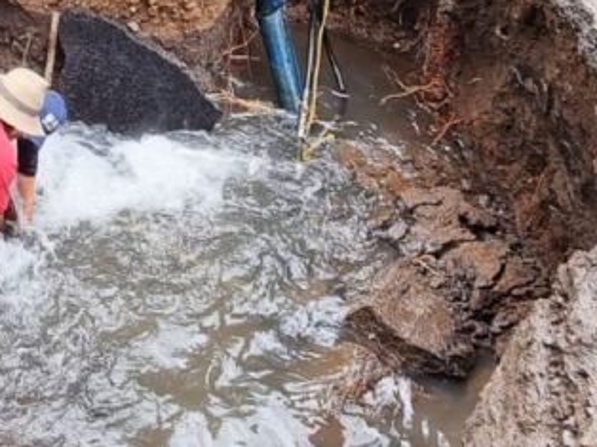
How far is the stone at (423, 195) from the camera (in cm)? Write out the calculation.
Endpoints: (398, 202), (442, 194)
True size ≈ 24.4 cm
Size in pixels = √((442 - 398)² + (202 - 194)²) = 45 px
Focal length ≈ 960 px
Depth = focal length · true size / size in pixels = 960 · 24.4 / 45 = 520.5 cm
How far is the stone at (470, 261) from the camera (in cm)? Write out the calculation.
Endpoints: (440, 260), (505, 260)
True size ≈ 31.9 cm
Size in pixels = 505 - 440 = 65 px
Depth = focal length · true size / size in pixels = 960 · 31.9 / 65 = 471.1 cm
